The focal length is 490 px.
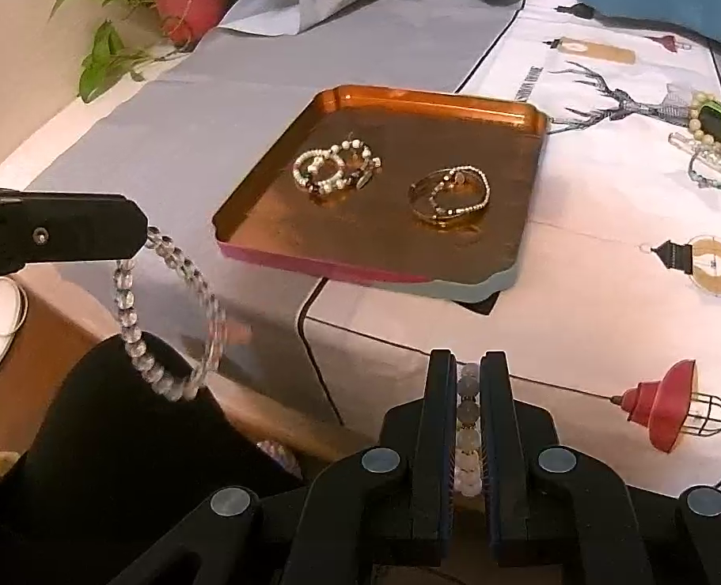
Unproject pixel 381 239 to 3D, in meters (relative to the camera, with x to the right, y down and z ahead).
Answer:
(0.016, -0.041, 0.375)

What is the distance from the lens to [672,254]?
0.310 metres

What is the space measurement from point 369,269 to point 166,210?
238 millimetres

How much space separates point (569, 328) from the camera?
29.2 centimetres

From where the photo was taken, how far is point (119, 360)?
1.149 feet

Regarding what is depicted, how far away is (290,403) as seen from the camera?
46.0cm

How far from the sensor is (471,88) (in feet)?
1.667

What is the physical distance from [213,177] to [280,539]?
0.447 metres

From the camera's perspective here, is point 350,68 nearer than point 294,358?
No

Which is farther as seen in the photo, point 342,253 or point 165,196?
point 165,196

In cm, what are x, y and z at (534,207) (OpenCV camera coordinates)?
(13.8, -6.7, 36.8)

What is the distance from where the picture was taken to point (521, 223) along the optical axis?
0.357 metres

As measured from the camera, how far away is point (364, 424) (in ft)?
1.369

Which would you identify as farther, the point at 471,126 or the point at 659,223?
the point at 471,126

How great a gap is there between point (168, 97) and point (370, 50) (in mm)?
302

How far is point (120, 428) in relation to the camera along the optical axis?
0.318 metres

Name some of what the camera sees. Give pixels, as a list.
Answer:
- pale bead bracelet (468, 434)

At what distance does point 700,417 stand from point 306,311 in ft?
0.876
